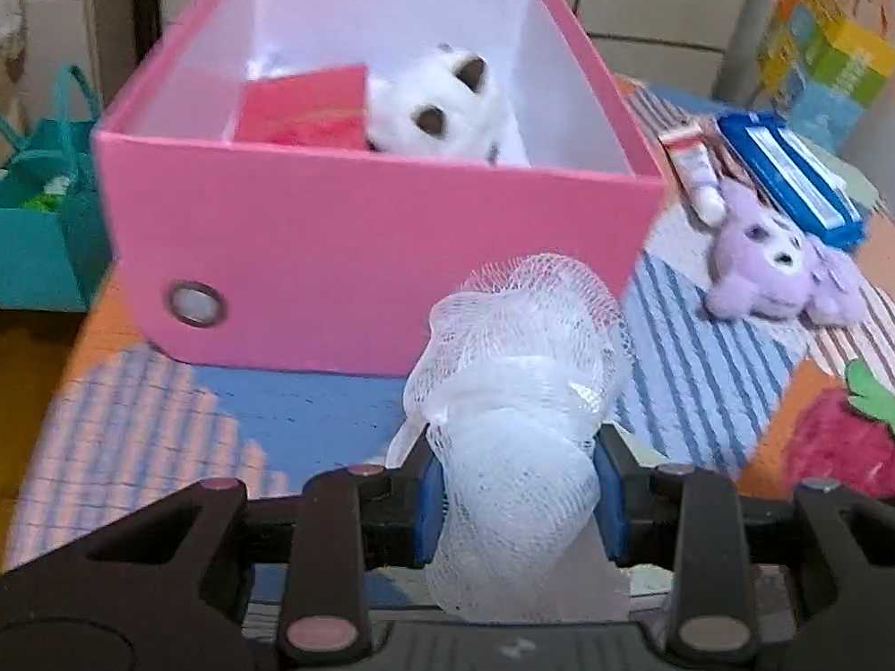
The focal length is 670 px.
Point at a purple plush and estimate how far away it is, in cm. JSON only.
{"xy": [772, 270], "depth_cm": 35.2}
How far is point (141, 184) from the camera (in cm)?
20.0
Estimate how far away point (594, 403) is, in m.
0.142
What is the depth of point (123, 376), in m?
0.250
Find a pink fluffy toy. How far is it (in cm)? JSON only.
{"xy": [856, 436], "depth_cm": 19.3}
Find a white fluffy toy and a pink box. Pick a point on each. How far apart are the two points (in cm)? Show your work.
White fluffy toy: pixel (443, 109), depth ≈ 35.2 cm
Pink box: pixel (254, 254), depth ≈ 22.7 cm
Gap across the image ≈ 10.0 cm
Depth gap = 35.2 − 22.7 = 12.5 cm
Straight-line distance = √(gap across the image² + depth gap²) = √(10.0² + 12.5²) = 16.0 cm
